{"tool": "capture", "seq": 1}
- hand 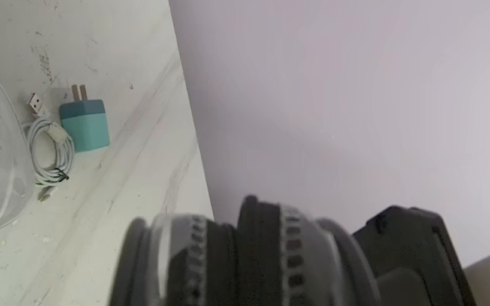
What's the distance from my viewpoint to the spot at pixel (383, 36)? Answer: About 0.686 m
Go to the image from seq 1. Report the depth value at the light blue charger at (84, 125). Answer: About 0.383 m
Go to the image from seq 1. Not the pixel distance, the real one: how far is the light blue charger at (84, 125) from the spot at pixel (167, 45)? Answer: About 0.311 m
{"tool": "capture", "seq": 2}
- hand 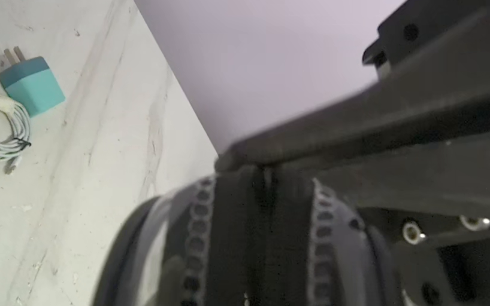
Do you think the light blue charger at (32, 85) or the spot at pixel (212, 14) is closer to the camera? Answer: The light blue charger at (32, 85)
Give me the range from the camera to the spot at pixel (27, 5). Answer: About 0.434 m
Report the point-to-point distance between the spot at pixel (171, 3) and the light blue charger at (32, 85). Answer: About 0.408 m
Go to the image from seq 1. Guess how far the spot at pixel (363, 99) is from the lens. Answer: About 0.712 m
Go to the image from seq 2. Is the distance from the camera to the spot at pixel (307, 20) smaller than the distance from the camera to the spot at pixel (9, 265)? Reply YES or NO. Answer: NO
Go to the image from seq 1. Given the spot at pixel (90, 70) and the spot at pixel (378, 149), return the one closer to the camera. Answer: The spot at pixel (90, 70)
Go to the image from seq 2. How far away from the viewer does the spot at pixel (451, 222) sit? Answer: About 0.116 m
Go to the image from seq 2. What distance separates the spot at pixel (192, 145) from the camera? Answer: About 0.674 m
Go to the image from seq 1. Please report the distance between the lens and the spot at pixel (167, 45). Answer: About 0.659 m
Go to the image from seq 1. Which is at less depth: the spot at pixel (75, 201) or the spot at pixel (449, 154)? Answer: The spot at pixel (75, 201)
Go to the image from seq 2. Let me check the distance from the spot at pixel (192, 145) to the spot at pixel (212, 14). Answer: About 0.225 m
